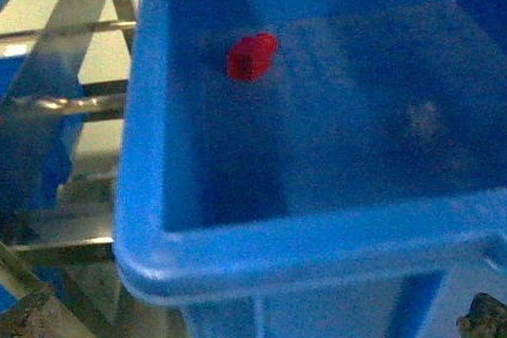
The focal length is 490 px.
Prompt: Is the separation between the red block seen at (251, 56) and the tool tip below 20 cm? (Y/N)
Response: N

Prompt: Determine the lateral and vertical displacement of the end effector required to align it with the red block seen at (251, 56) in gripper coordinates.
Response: right: 1.8 cm, down: 5.8 cm

